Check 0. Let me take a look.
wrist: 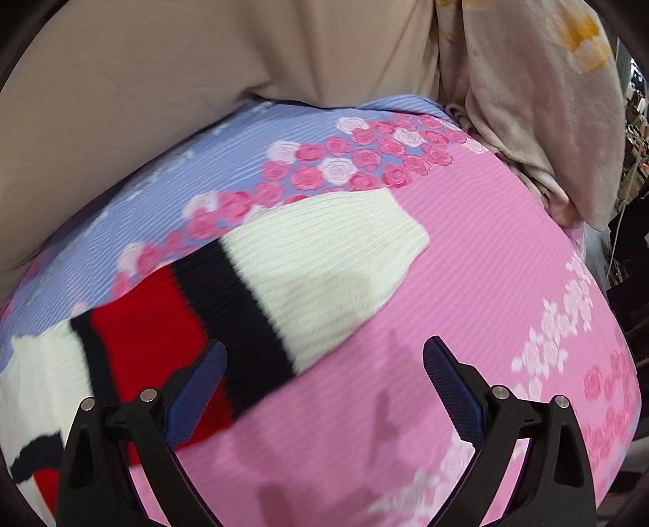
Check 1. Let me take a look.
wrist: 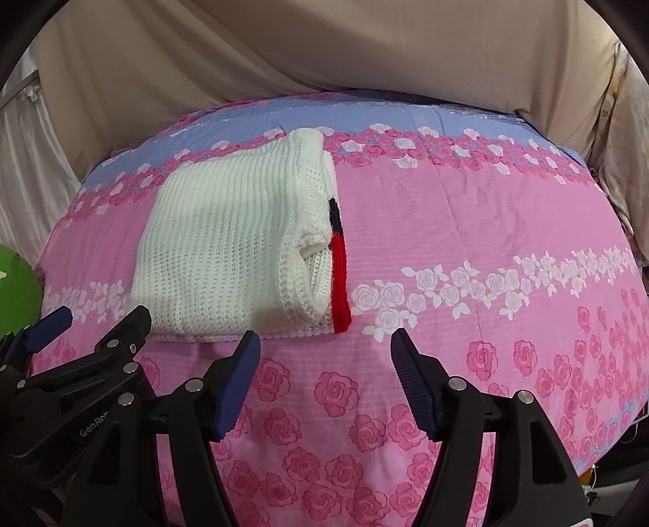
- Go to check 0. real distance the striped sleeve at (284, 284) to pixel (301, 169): 4.9 inches
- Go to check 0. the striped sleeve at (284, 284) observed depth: 6.9 inches
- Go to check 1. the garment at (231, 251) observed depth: 7.8 inches
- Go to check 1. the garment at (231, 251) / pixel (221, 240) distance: 0.7 inches
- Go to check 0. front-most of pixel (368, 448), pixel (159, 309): Pixel (368, 448)
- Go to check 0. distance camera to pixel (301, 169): 9.2 inches
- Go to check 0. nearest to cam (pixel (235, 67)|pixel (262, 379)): Pixel (262, 379)
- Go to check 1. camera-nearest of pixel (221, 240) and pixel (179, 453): Pixel (179, 453)
